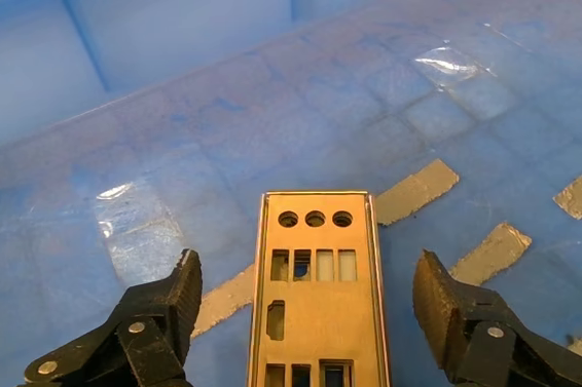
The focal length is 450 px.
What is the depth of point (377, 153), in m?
0.228
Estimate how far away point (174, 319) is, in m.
0.127
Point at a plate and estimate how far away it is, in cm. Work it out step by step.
Position in the image: (318, 329)
Opposite edges: (252, 325), (384, 325)
Size in pixels = 384 - 252 = 132 px
Real size ≈ 4.7 cm
Distance = focal length * real size / size in pixels = 450 * 4.7 / 132 = 16.0 cm
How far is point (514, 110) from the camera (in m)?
0.238
